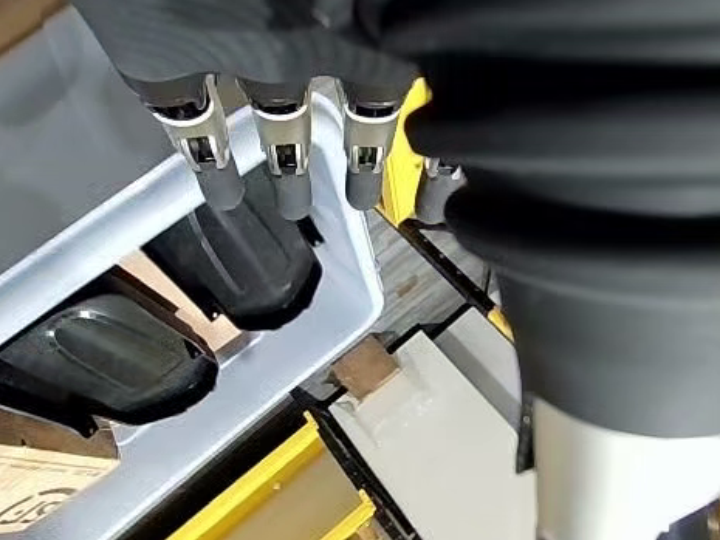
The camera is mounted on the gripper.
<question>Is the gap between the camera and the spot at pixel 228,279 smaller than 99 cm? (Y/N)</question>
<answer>Y</answer>
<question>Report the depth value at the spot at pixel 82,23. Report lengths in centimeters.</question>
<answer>Approx. 42.8 cm</answer>
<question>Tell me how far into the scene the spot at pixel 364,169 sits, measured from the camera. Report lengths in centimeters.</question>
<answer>Approx. 15.7 cm</answer>
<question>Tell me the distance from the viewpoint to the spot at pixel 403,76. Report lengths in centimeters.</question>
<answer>Approx. 9.7 cm</answer>
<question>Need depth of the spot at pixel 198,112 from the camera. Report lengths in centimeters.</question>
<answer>Approx. 11.8 cm</answer>
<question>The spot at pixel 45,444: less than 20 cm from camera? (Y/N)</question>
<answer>N</answer>
